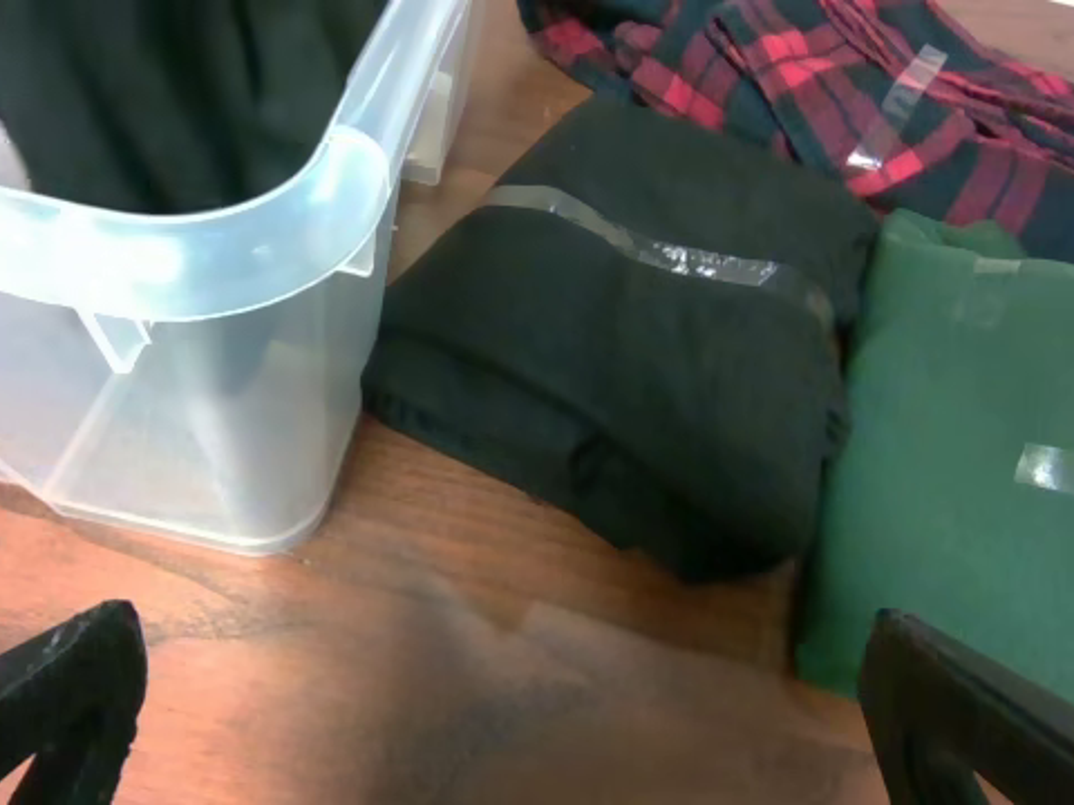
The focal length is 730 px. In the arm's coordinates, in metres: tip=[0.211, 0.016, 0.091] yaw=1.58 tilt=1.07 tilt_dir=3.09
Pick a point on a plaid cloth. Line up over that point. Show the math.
Plaid cloth: pixel (1016, 153)
Where the gripper would land: (454, 789)
Gap right in the image ≈ 0.213 m
Gap up in the image ≈ 0.225 m
Image right, in the arm's axes = (cos(yaw), sin(yaw)) = (cos(1.58), sin(1.58)) = (-0.009, 1.000)
Image up, in the arm's axes = (-sin(yaw), cos(yaw)) = (-1.000, -0.009)
Move = gap right * image right + gap up * image up = 0.213 * (-0.009, 1.000) + 0.225 * (-1.000, -0.009) = (-0.227, 0.211) m
Goal = tip + move = (0.211, 0.016) + (-0.227, 0.211) = (-0.016, 0.227) m
Length of the move = sqrt((-0.227)^2 + 0.211^2) = 0.310 m
Lined up already (within 0.02 m)? 0.310 >= 0.02, so no
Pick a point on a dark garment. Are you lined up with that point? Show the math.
Dark garment: pixel (625, 381)
Where the gripper would land: (454, 789)
Gap right in the image ≈ 0.040 m
Gap up in the image ≈ 0.095 m
Image right, in the arm's axes = (cos(yaw), sin(yaw)) = (cos(1.58), sin(1.58)) = (-0.009, 1.000)
Image up, in the arm's axes = (-sin(yaw), cos(yaw)) = (-1.000, -0.009)
Move = gap right * image right + gap up * image up = 0.040 * (-0.009, 1.000) + 0.095 * (-1.000, -0.009) = (-0.095, 0.039) m
Goal = tip + move = (0.211, 0.016) + (-0.095, 0.039) = (0.116, 0.055) m
Length of the move = sqrt((-0.095)^2 + 0.039^2) = 0.103 m
Lined up (within 0.02 m)? 0.103 >= 0.02, so no
